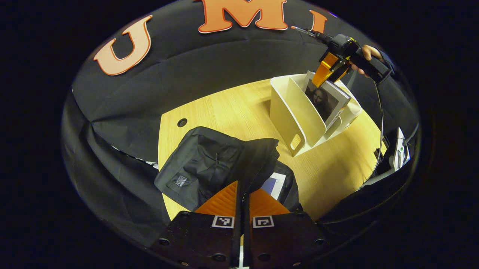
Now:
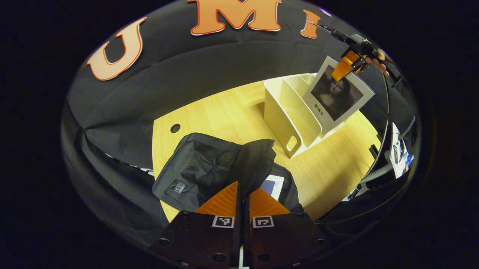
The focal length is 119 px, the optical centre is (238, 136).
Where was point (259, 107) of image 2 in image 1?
[266, 105]
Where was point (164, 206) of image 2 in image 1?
[165, 199]
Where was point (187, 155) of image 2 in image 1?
[190, 149]
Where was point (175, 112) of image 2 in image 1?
[183, 107]
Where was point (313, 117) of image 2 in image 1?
[318, 117]
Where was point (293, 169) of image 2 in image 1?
[296, 168]
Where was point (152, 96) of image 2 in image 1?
[160, 91]
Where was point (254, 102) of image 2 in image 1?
[261, 100]
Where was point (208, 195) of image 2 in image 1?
[208, 190]
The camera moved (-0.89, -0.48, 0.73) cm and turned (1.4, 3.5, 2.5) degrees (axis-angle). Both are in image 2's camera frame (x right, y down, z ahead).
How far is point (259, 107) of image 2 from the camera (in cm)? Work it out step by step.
Same point in image 1: (266, 105)
Lens distortion: too large to triangulate
Depth by eye ~ 52.6 cm
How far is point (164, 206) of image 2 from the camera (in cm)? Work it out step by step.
Same point in image 1: (165, 199)
Lens distortion: too large to triangulate
Depth by eye ~ 31.4 cm
